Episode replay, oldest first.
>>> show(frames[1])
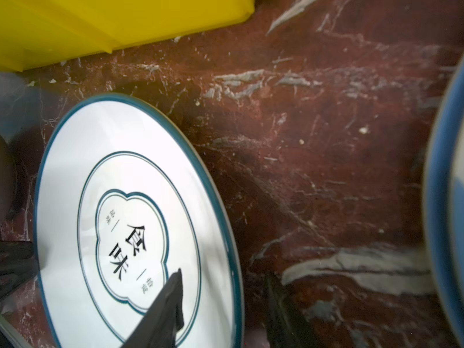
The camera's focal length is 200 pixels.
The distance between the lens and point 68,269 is seventeen centimetres.
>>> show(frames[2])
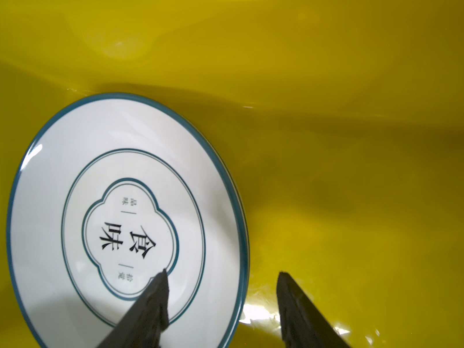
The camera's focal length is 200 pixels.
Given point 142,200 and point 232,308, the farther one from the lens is point 142,200.
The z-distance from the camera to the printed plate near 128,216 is fifteen centimetres.
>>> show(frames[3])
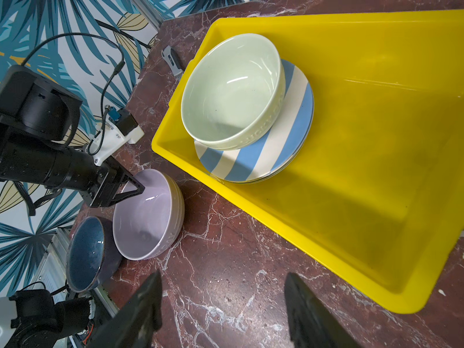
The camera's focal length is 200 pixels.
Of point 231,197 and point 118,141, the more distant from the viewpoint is point 118,141.
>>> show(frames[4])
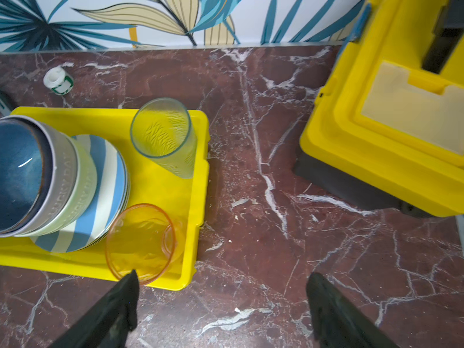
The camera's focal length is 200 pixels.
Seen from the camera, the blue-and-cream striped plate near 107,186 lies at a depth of thirty-four centimetres.
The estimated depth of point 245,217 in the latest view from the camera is thirty-six centimetres.
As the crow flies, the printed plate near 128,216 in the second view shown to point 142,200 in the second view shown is two centimetres.
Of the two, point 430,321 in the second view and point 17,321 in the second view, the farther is point 17,321 in the second view.
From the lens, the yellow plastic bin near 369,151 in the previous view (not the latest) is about twenty-seven centimetres away.
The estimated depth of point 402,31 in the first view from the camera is eight centimetres.
